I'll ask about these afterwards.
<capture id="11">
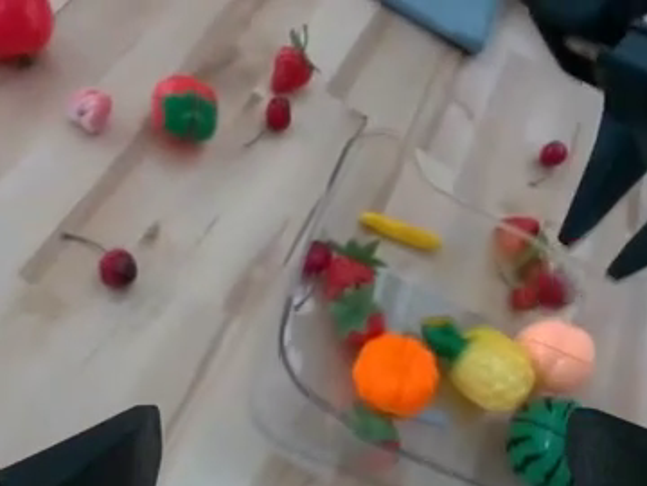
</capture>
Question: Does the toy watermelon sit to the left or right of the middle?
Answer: right

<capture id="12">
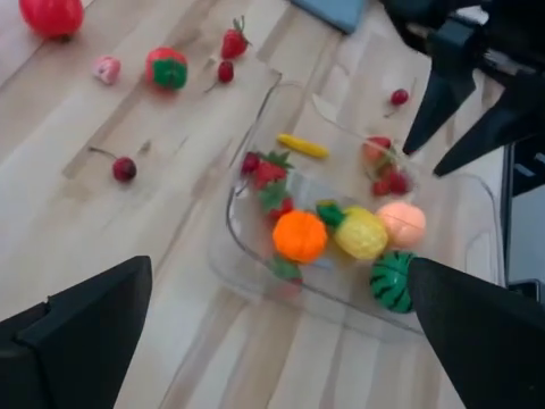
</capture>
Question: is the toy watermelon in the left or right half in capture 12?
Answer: right

